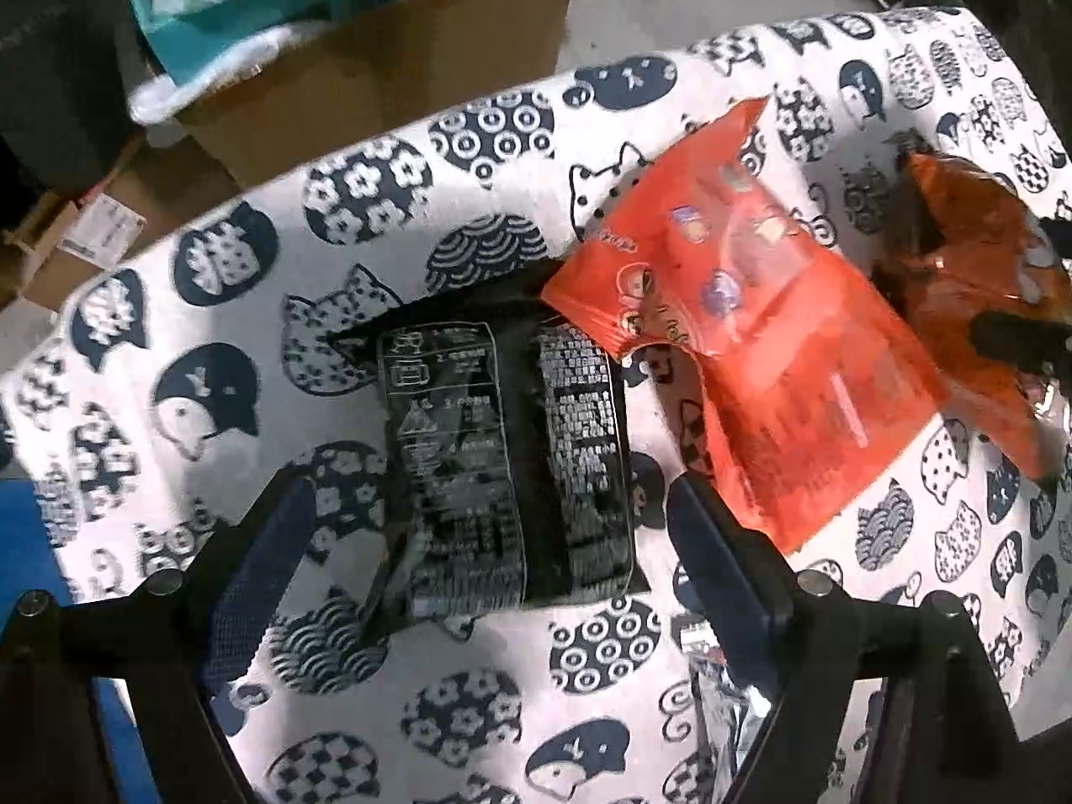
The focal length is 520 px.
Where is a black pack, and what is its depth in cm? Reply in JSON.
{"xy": [505, 467], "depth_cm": 12.9}
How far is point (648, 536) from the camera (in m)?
0.160
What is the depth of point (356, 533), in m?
0.150
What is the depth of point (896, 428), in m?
0.131
